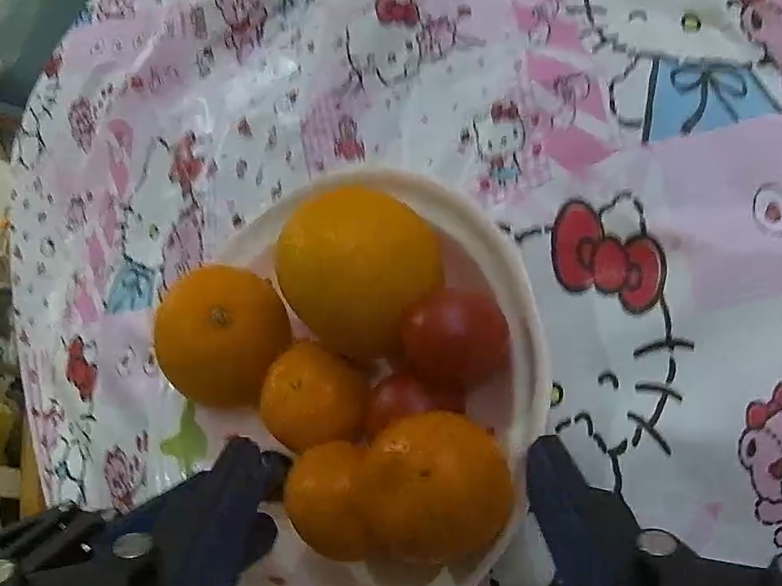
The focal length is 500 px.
**Which way does the pink Hello Kitty cloth near (729, 34) have to go in the picture to reach the red tomato near (456, 332)? Up or down?**
Down.

**Would a person carrying the red tomato near (456, 332) over to the pink Hello Kitty cloth near (729, 34) have to move it toward the right or the left side of the photo?**
Right.

**Is the red tomato near (456, 332) wider than 2 centimetres in width? True or false?**
True.

